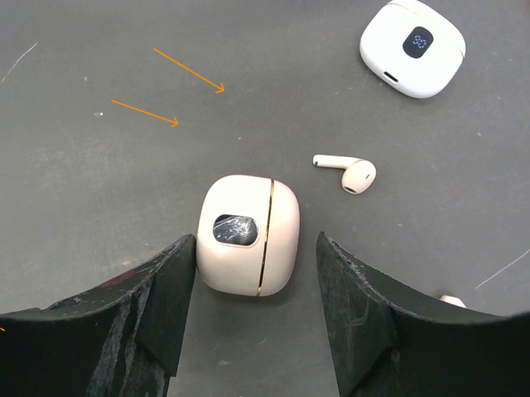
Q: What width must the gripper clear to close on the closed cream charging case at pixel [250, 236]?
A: Approx. 1.7 in
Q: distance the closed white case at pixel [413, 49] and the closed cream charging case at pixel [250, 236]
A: Approx. 5.0 in
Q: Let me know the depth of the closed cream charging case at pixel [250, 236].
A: Approx. 5.3 in
